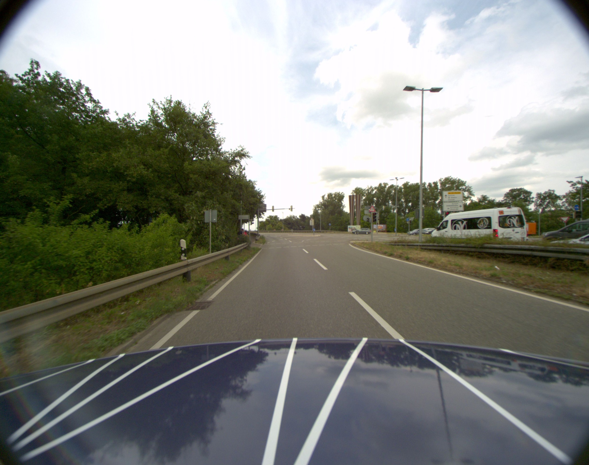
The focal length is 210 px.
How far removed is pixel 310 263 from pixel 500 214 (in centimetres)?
1170

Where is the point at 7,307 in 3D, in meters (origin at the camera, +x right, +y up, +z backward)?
(-5.68, -1.44, -4.08)

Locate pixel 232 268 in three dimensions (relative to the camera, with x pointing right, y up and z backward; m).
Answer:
(-2.70, -1.45, -8.82)

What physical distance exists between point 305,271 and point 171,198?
10925mm

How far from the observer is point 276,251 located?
17171 millimetres

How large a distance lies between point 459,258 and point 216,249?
1207 cm

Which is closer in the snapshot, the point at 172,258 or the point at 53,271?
the point at 53,271

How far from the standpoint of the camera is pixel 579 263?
535 cm

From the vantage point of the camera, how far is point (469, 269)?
734cm

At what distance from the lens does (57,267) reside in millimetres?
4508

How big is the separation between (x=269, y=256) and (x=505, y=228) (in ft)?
46.5

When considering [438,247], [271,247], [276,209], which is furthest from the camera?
[276,209]

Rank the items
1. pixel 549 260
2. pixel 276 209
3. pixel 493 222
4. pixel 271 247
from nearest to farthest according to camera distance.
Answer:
pixel 549 260 < pixel 493 222 < pixel 271 247 < pixel 276 209

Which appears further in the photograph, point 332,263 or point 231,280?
point 332,263

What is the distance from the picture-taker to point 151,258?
6.83 metres

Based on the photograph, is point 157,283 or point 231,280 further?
point 231,280

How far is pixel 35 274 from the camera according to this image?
471 cm

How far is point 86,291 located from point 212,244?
20.7 ft

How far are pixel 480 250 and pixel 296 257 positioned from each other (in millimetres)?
8520

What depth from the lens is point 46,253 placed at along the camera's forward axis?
190 inches

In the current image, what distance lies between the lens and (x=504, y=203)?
76689mm

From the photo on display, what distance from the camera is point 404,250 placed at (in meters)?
13.9

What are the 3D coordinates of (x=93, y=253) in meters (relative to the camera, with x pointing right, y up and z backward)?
(-5.32, -0.50, -5.45)
